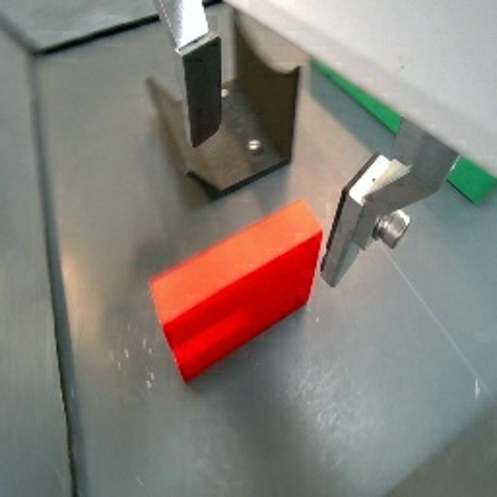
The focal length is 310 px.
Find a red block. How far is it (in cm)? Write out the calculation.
Position in the image: (208, 305)
Edges: (163, 333), (317, 250)
Size in the image = sqrt((317 - 163)**2 + (333 - 250)**2) = 175 px
Real size ~ 9.8 cm
Distance = focal length * real size / size in the image = 310 * 9.8 / 175 = 17.4 cm
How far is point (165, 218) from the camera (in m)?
0.270
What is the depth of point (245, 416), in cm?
19.3
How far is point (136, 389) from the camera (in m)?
0.202
